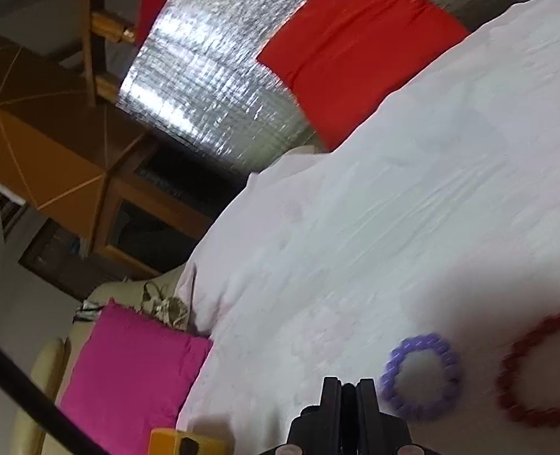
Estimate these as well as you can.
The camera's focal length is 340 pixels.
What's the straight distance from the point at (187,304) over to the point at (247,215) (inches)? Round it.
~10 in
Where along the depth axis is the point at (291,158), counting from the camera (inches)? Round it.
~26 in
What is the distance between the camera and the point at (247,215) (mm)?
~665 mm
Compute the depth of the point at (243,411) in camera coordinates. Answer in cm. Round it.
~35 cm
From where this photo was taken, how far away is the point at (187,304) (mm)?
~744 mm
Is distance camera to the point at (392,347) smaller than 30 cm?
yes
